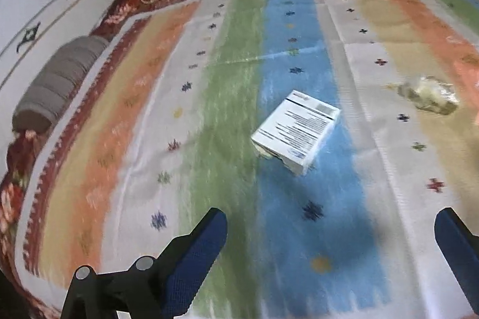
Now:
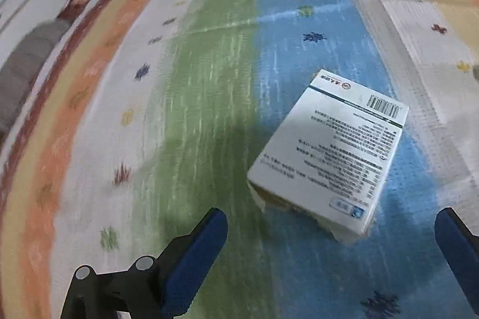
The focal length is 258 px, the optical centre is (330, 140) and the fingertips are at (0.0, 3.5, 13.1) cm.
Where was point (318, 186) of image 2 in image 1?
[284, 143]
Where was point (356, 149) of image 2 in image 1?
[305, 129]
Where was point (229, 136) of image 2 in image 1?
[242, 124]
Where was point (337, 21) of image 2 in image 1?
[312, 58]
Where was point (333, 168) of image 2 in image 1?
[292, 136]
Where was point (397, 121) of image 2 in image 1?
[330, 116]
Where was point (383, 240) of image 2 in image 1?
[318, 176]
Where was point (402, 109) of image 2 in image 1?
[335, 110]
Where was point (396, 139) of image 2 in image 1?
[328, 125]
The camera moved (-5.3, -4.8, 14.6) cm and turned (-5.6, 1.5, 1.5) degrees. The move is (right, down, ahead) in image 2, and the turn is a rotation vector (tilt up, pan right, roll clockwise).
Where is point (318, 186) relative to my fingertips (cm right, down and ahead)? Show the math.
Same point in image 1: (284, 143)
Lens distortion: small
Corrected for the turn = (284, 143) rotated by (5.6, -1.5, -1.5) degrees = (277, 119)
Disparity in y = 119 - 186 = -67 px
Pixels from centre = 119 - 140 = -21 px
Depth = (focal length * move down - pixels from centre * move ahead) / disparity = (258 * (-4.8) - (-21) * 14.6) / (-67) = (-1238.4 - (-306.6)) / (-67) = -931.8 / (-67) = 13.9 cm
Right of the camera = (x - centre x) * depth / focal length = (318 - 330) * 13.9 / 258 = -0.6 cm
Down from the camera = (y - centre y) * depth / focal length = (186 - 140) * 13.9 / 258 = 2.5 cm
From the fingertips = (right, down, depth) - fingertips = (-0.6, 2.5, 13.9) - (0.0, 3.5, 13.1) = (-0.6, -1.0, 0.8) cm
Is that point where the fingertips would close? maybe
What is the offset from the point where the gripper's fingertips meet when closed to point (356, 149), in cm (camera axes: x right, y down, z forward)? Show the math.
Same point in image 1: (305, 129)
Lens distortion: small
Corrected for the turn = (305, 129) rotated by (5.6, -1.5, -1.5) degrees = (297, 104)
Disparity in x = 297 - 356 = -59 px
Pixels from centre = 297 - 330 = -33 px
Depth = (focal length * move right - pixels from centre * move ahead) / disparity = (258 * (-5.3) - (-33) * 14.6) / (-59) = (-1367.4 - (-481.8)) / (-59) = -885.6 / (-59) = 15.0 cm
Right of the camera = (x - centre x) * depth / focal length = (356 - 330) * 15.0 / 258 = 1.5 cm
Down from the camera = (y - centre y) * depth / focal length = (149 - 140) * 15.0 / 258 = 0.5 cm
From the fingertips = (right, down, depth) - fingertips = (1.5, 0.5, 15.0) - (0.0, 3.5, 13.1) = (1.5, -3.0, 1.9) cm
Is that point where the fingertips would close? no
